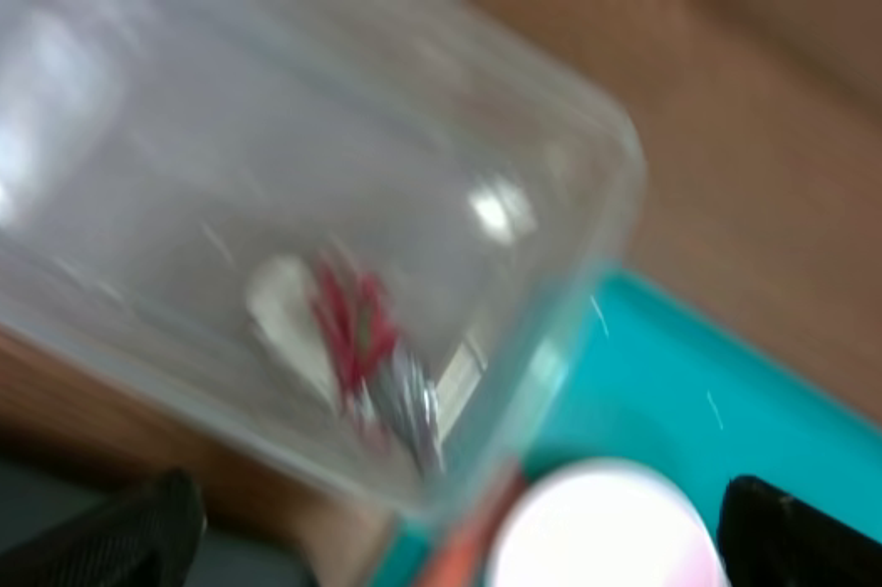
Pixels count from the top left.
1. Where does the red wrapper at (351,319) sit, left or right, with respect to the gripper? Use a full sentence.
From the hand's current position, the red wrapper at (351,319) is to the left.
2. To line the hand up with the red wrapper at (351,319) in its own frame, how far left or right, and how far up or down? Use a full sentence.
To line the gripper up with the red wrapper at (351,319) in its own frame, it should move 6.1 centimeters to the left and 6.7 centimeters down.
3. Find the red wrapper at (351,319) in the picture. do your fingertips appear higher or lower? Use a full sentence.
In the picture, the fingertips appear lower than the red wrapper at (351,319).
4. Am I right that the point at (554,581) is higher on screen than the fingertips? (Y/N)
N.
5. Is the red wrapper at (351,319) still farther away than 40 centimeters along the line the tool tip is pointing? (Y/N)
N
